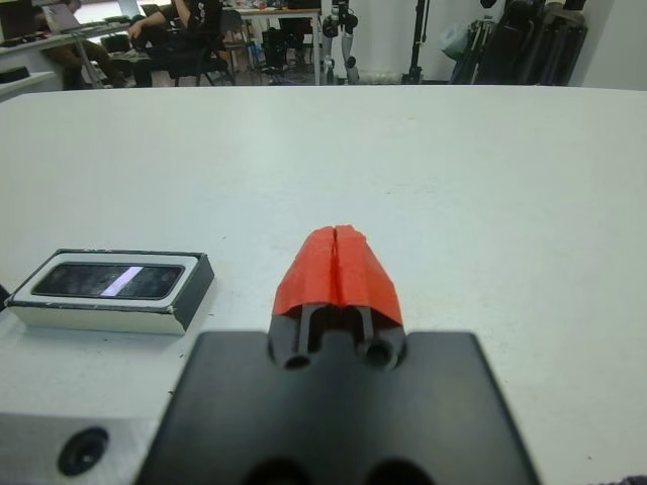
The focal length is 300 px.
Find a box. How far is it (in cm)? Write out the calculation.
Position in the image: (106, 292)
Endpoints: (20, 285), (203, 294)
Span in pixels = √((203 - 20)² + (294 - 285)²) = 183 px
Physical span ≈ 10.6 cm
Depth = focal length · physical span / span in pixels = 300 · 10.6 / 183 = 17.4 cm
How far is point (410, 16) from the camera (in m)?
2.60
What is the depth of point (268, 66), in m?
3.13
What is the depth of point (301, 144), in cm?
37.3
